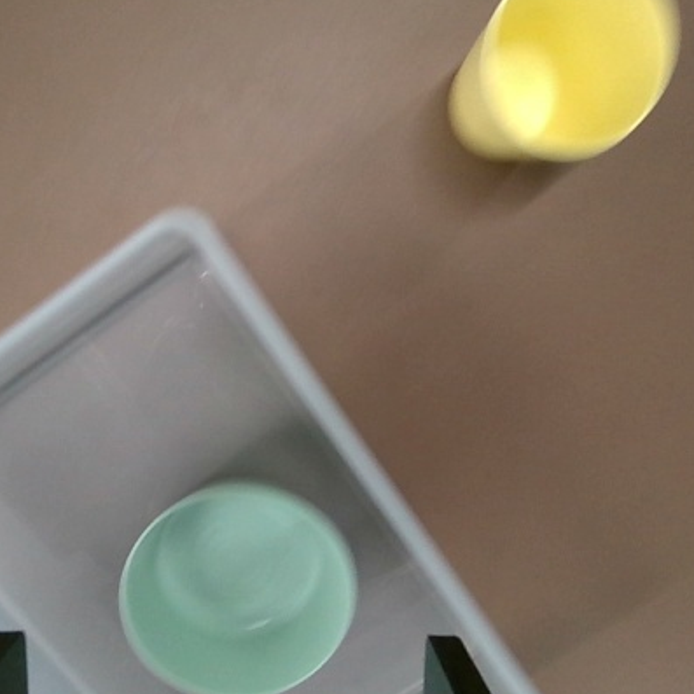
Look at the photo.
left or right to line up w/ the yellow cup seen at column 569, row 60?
Right
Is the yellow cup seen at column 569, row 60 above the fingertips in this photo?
Yes
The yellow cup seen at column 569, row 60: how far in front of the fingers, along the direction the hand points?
Roughly 18.1 centimeters
